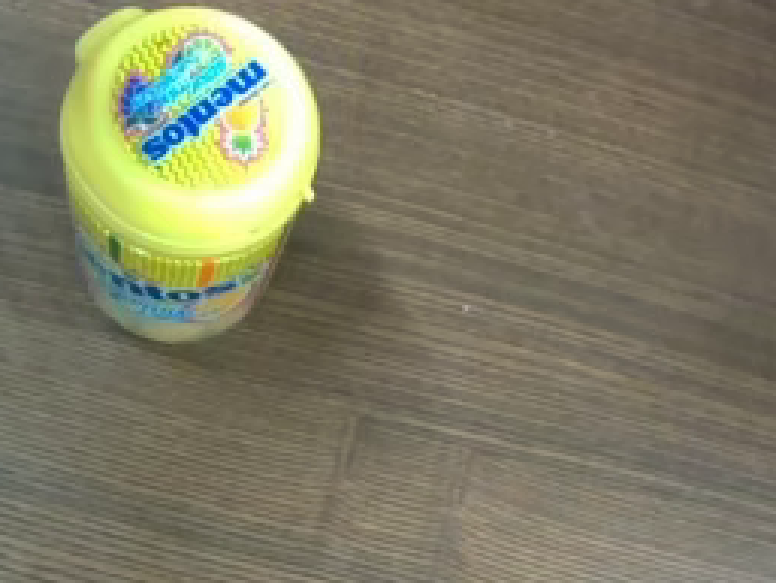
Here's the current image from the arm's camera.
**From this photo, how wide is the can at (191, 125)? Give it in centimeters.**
About 5.3 cm.

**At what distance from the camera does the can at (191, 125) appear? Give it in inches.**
About 8.1 in.

